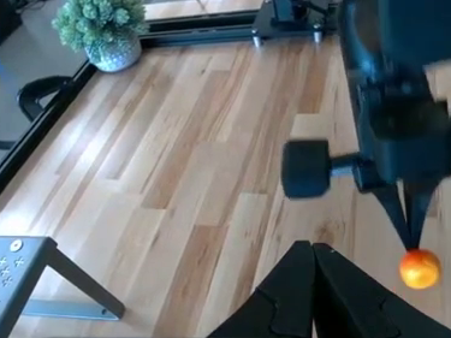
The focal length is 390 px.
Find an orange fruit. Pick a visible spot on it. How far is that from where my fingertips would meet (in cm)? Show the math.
Where the fingertips would meet: pixel (309, 266), depth ≈ 11.0 cm
Orange fruit: pixel (419, 266), depth ≈ 33.8 cm
Ahead = object depth - fingertip depth = 33.8 - 11.0 = 22.8 cm
Right of the fingertips ≈ 11.7 cm
Down from the fingertips ≈ 4.0 cm
Straight-line distance = √(ahead² + right² + down²) = √(22.8² + 11.7² + 4.0²) = 25.9 cm
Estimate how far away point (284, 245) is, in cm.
41.6
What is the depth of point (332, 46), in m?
0.645
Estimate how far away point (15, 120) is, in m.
2.439
